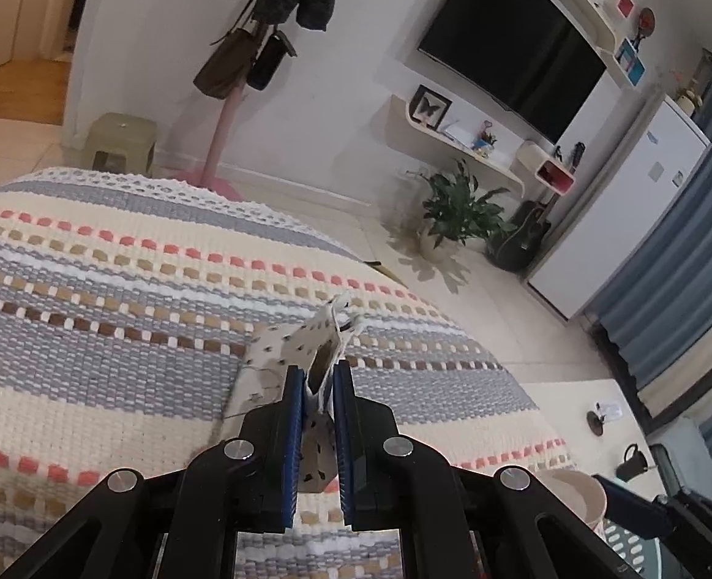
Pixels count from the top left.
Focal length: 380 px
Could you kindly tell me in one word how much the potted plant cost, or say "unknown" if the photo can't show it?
Unknown

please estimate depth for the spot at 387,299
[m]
0.26 m

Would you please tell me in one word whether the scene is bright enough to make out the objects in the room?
Yes

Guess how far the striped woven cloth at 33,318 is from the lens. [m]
0.12 m

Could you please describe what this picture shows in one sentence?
A black two-fingered gripper holds a light cloth with dark spots above a striped woven cover, with a room containing a wall-mounted screen, a potted plant and a coat stand in the background.

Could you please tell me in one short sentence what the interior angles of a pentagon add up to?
The interior angles of a pentagon add up to 540 degrees.

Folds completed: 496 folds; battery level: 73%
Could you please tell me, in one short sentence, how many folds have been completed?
496 folds have been completed.

